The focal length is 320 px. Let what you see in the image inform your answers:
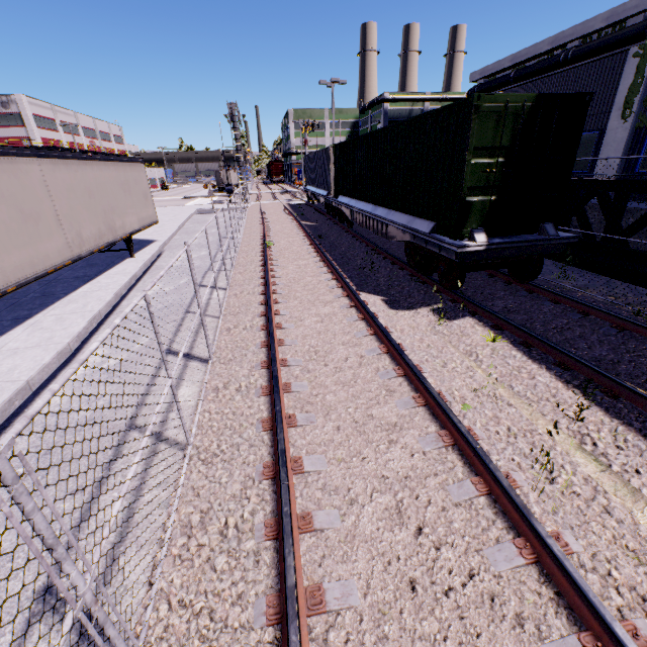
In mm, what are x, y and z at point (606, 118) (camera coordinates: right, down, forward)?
(11164, -8088, 12781)

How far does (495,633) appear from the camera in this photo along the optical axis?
2277mm

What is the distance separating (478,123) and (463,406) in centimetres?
537

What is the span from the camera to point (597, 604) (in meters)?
2.22

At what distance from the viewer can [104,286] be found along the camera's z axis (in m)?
9.92

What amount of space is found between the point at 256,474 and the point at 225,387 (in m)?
1.87

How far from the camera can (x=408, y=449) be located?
3775 millimetres

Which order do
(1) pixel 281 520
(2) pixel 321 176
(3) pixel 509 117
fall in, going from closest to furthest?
(1) pixel 281 520 → (3) pixel 509 117 → (2) pixel 321 176

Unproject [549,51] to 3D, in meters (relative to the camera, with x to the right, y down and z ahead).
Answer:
(16.12, -19.44, 23.08)

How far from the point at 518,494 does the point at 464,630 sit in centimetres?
119

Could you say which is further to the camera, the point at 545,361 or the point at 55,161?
the point at 55,161

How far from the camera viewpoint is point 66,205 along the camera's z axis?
29.5 ft

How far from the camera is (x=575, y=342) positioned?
5.80 metres

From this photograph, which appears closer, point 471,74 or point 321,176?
point 321,176

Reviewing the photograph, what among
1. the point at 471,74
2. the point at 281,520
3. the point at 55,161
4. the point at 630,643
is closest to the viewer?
the point at 630,643

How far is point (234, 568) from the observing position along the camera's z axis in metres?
2.71

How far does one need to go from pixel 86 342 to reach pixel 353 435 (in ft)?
23.1

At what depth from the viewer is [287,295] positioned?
28.0 feet

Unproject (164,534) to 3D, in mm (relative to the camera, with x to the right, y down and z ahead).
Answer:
(-1437, 1903, 2920)

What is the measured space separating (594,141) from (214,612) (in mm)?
19007

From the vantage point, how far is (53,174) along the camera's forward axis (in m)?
8.59

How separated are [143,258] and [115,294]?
441 cm
